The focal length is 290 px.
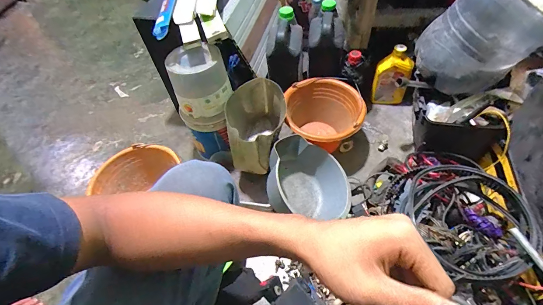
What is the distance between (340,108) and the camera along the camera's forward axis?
3.225ft

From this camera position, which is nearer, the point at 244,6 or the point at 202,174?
the point at 202,174

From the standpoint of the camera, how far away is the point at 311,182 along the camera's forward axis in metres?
0.864

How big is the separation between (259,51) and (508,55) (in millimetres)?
690

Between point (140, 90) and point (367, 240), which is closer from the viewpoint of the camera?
point (367, 240)

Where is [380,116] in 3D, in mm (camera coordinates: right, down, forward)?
(397, -130, 1050)

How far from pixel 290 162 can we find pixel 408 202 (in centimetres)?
33.4

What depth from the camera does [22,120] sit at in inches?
44.40

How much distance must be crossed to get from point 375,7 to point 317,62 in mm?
242

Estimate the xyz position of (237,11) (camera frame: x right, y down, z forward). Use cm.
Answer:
(-10.6, -43.5, 88.7)

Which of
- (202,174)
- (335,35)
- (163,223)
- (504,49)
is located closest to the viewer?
(163,223)

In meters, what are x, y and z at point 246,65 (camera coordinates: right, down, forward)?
(-0.080, -0.284, 0.935)

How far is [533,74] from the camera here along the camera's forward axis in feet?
2.092

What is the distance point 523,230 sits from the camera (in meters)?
0.622

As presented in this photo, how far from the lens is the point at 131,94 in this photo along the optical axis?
4.031ft

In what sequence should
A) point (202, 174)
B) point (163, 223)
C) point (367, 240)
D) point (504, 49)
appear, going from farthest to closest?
point (504, 49) → point (202, 174) → point (163, 223) → point (367, 240)

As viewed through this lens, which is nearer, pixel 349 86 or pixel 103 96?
pixel 349 86

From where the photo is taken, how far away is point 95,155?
3.393 ft

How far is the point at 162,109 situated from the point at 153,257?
909mm

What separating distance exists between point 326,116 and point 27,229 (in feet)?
2.940

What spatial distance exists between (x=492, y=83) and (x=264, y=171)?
0.662m

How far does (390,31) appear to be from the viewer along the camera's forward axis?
3.103 feet

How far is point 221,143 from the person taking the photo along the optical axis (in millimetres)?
895
